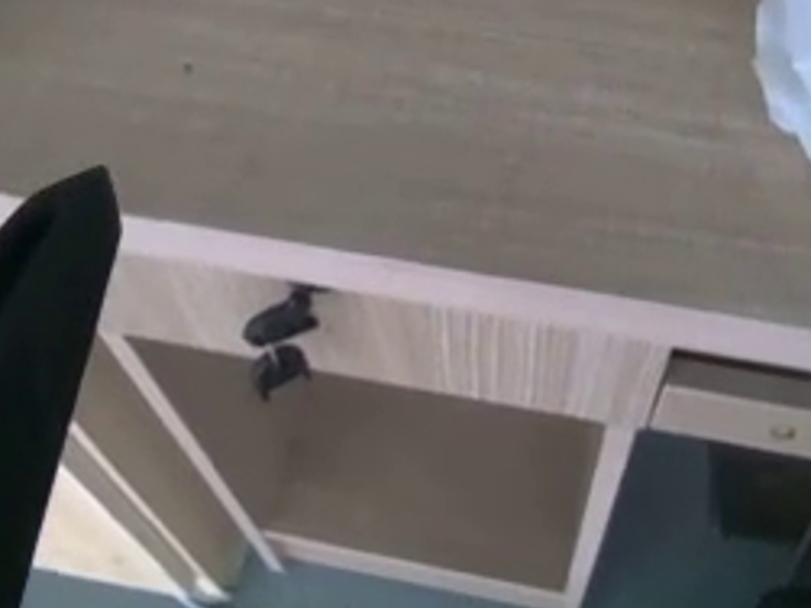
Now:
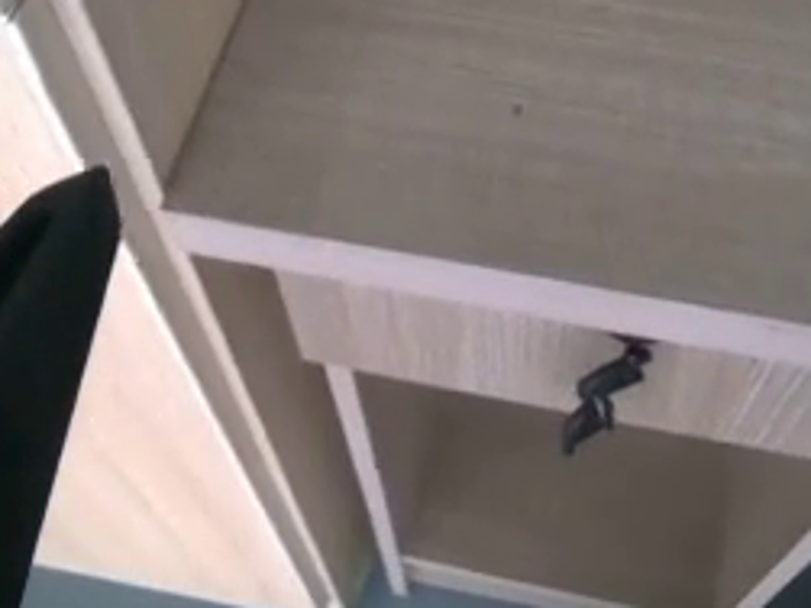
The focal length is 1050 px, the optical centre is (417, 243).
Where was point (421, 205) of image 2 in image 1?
[84, 157]
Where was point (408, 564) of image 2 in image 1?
[275, 540]
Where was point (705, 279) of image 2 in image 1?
[337, 221]
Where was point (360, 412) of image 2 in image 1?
[149, 378]
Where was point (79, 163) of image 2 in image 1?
out of view
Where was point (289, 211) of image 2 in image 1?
out of view
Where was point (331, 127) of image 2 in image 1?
[13, 87]
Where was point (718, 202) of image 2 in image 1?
[364, 149]
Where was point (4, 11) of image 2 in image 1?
out of view
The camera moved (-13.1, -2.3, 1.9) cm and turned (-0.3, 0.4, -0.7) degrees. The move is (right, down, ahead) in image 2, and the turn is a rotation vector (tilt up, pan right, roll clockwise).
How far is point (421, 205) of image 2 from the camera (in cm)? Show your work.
In image 1: (84, 157)
Lens distortion: small
With the camera's turn undone = (84, 157) rotated by (0.3, -0.4, 0.7) degrees = (77, 147)
Parallax in x = 77 − 421 = -344 px
Pixels from centre = 77 − 417 = -340 px
Depth = (focal length × move right − pixels from centre × move ahead) / parallax = (1050 × (-13.1) − (-340) × 1.9) / (-344) = (-13755 − (-646)) / (-344) = -13109 / (-344) = 38.1 cm
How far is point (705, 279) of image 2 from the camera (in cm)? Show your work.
In image 1: (337, 221)
Lens distortion: small
With the camera's turn undone = (337, 221) rotated by (0.3, -0.4, 0.7) degrees = (330, 214)
Parallax in x = 330 − 705 = -375 px
Pixels from centre = 330 − 417 = -87 px
Depth = (focal length × move right − pixels from centre × move ahead) / parallax = (1050 × (-13.1) − (-87) × 1.9) / (-375) = (-13755 − (-165.3)) / (-375) = -13589.7 / (-375) = 36.2 cm
